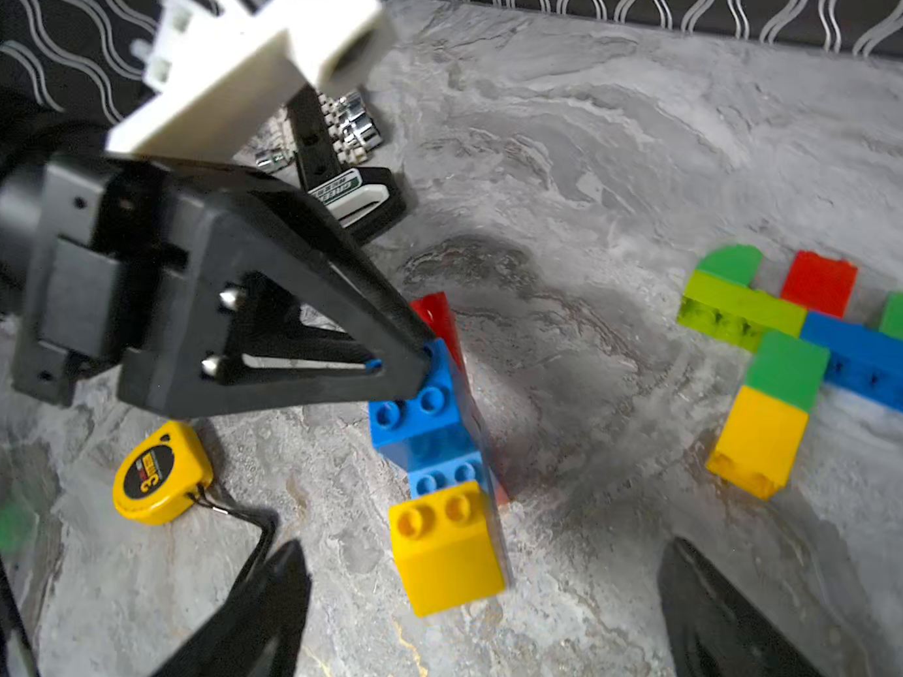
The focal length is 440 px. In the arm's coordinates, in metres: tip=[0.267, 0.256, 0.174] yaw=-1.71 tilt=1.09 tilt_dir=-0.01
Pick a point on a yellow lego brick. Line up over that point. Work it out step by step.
Yellow lego brick: pixel (757, 448)
Spot straight below the gripper: (561, 618)
Error right in the image ≈ 0.105 m
Error up in the image ≈ 0.065 m
Image right, in the arm's axes = (cos(yaw), sin(yaw)) = (cos(-1.71), sin(-1.71)) = (-0.139, -0.990)
Image up, in the arm's axes = (-sin(yaw), cos(yaw)) = (0.990, -0.139)
Move = error right × image right + error up × image up = 0.105 × (-0.139, -0.990) + 0.065 × (0.990, -0.139) = (0.050, -0.113) m
Goal = tip + move = (0.267, 0.256) + (0.050, -0.113) = (0.317, 0.143) m
Length of the move = √(0.050² + (-0.113)²) = 0.124 m
Lined up before the move (within 0.02 m)? 0.124 ≥ 0.02, so no
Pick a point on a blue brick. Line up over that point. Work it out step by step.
Blue brick: pixel (900, 374)
Spot straight below the gripper: (561, 618)
Error right in the image ≈ 0.180 m
Error up in the image ≈ 0.096 m
Image right, in the arm's axes = (cos(yaw), sin(yaw)) = (cos(-1.71), sin(-1.71)) = (-0.139, -0.990)
Image up, in the arm's axes = (-sin(yaw), cos(yaw)) = (0.990, -0.139)
Move = error right × image right + error up × image up = 0.180 × (-0.139, -0.990) + 0.096 × (0.990, -0.139) = (0.070, -0.192) m
Goal = tip + move = (0.267, 0.256) + (0.070, -0.192) = (0.337, 0.064) m
Length of the move = √(0.070² + (-0.192)²) = 0.204 m
Lined up before the move (within 0.02 m)? 0.204 ≥ 0.02, so no
